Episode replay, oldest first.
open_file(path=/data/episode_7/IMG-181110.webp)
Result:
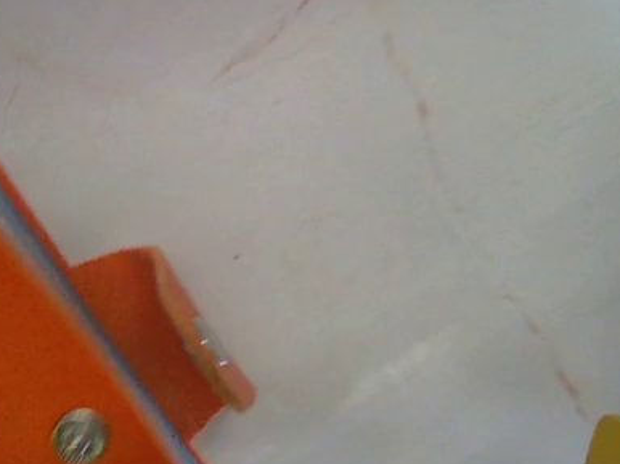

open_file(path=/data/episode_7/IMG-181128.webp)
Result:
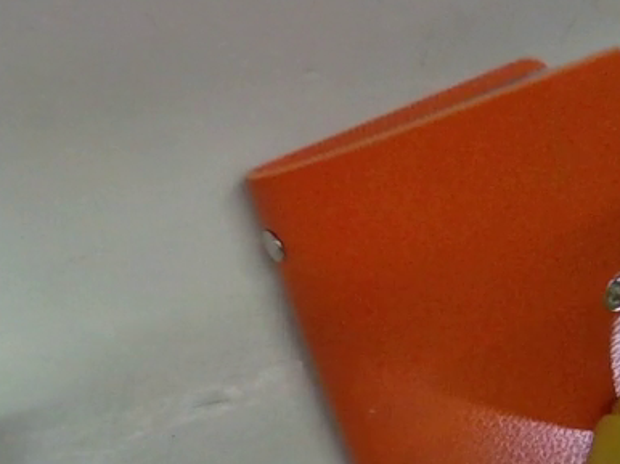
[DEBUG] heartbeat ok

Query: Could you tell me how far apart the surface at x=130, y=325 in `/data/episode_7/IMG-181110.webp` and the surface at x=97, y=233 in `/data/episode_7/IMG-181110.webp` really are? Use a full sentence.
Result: The segment joining the surface at x=130, y=325 in `/data/episode_7/IMG-181110.webp` and the surface at x=97, y=233 in `/data/episode_7/IMG-181110.webp` has a length of 1.9 cm.
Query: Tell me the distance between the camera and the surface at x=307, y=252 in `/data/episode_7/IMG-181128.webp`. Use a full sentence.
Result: The camera sees the surface at x=307, y=252 in `/data/episode_7/IMG-181128.webp` at a depth of 11.8 cm.
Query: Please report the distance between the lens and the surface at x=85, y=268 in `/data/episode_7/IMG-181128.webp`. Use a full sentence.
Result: In camera coordinates, the surface at x=85, y=268 in `/data/episode_7/IMG-181128.webp` has a depth of 11.7 cm.
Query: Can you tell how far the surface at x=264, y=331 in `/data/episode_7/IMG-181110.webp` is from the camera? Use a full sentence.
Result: The distance from the camera to the surface at x=264, y=331 in `/data/episode_7/IMG-181110.webp` comes out to 13.1 cm.
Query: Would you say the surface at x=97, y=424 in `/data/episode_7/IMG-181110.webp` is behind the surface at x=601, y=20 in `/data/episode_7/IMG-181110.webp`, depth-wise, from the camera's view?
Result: no
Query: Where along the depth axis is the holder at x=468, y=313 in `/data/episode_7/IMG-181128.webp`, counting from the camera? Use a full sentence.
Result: The depth of the holder at x=468, y=313 in `/data/episode_7/IMG-181128.webp` is 12.6 cm.
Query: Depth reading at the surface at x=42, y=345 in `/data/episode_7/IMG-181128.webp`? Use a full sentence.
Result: Along the camera's viewing axis, the surface at x=42, y=345 in `/data/episode_7/IMG-181128.webp` is 11.7 cm out.
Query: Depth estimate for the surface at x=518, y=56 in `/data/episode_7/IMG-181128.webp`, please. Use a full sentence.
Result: The camera is separated from the surface at x=518, y=56 in `/data/episode_7/IMG-181128.webp` by 13.6 cm.
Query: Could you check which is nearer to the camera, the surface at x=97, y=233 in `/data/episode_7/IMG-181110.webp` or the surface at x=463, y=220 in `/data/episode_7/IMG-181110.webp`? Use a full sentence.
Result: Comparing how far the surface at x=97, y=233 in `/data/episode_7/IMG-181110.webp` and the surface at x=463, y=220 in `/data/episode_7/IMG-181110.webp` are from the camera, the nearer is the surface at x=97, y=233 in `/data/episode_7/IMG-181110.webp`.
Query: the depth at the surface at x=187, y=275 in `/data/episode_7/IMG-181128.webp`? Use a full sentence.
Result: The camera sees the surface at x=187, y=275 in `/data/episode_7/IMG-181128.webp` at a depth of 12.3 cm.
